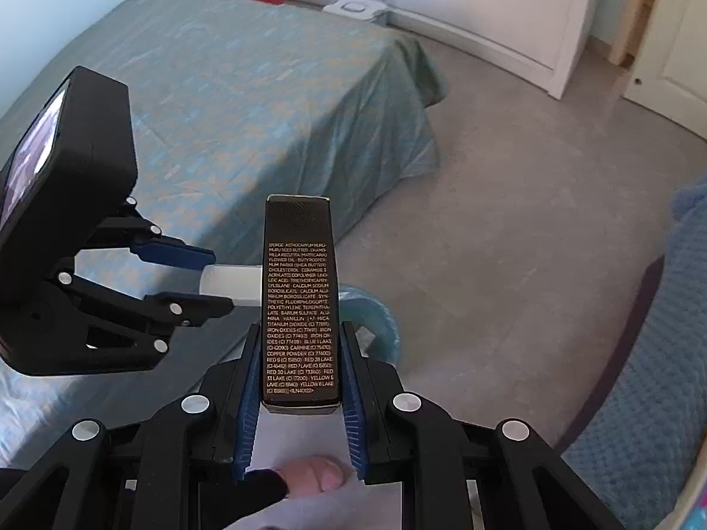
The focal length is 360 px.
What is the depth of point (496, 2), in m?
0.969
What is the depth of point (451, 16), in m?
1.181
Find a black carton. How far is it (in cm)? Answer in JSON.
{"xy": [301, 298], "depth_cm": 11.5}
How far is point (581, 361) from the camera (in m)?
0.720
